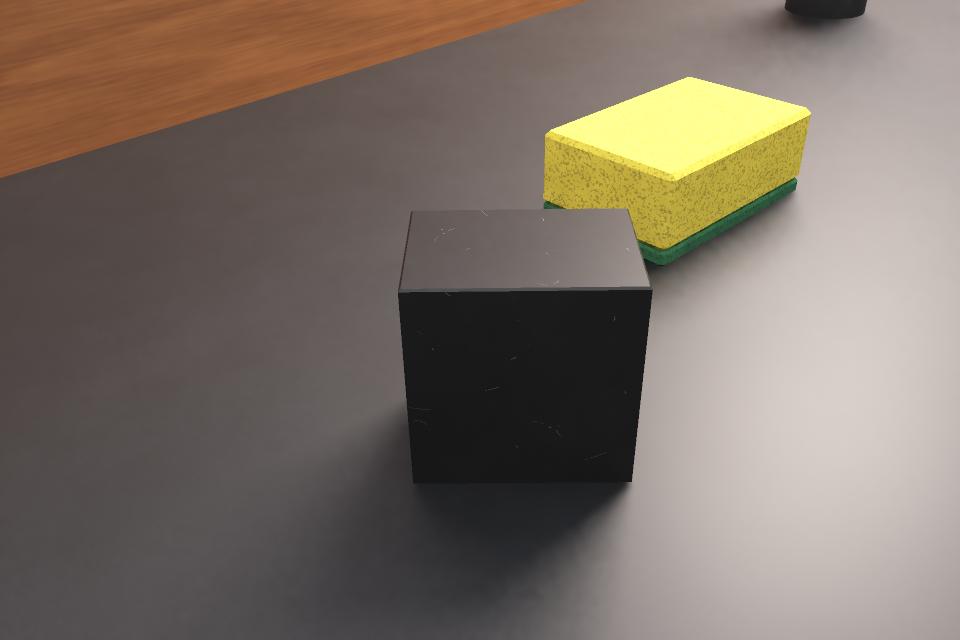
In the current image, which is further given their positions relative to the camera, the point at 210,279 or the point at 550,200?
the point at 550,200

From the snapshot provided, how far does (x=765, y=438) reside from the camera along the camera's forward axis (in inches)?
9.66

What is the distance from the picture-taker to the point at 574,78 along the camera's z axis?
0.51 m

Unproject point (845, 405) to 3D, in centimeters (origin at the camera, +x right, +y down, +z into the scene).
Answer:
(10.8, 2.5, 25.7)

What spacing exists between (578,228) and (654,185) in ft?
0.33

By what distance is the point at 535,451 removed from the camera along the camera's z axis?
225mm

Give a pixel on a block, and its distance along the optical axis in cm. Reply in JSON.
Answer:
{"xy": [523, 344], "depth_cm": 20.6}

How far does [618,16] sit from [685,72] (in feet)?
0.43

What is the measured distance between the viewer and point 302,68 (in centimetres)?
63.4

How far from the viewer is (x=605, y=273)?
0.20 m

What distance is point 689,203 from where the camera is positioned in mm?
320

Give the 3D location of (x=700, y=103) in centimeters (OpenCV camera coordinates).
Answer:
(9.3, -9.1, 36.6)

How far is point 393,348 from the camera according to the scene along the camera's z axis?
11.22 inches

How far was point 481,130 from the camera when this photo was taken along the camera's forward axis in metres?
0.45

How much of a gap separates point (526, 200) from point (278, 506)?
194 millimetres

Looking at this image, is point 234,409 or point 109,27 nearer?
point 234,409

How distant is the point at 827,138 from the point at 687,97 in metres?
0.10

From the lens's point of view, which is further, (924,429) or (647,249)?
(647,249)
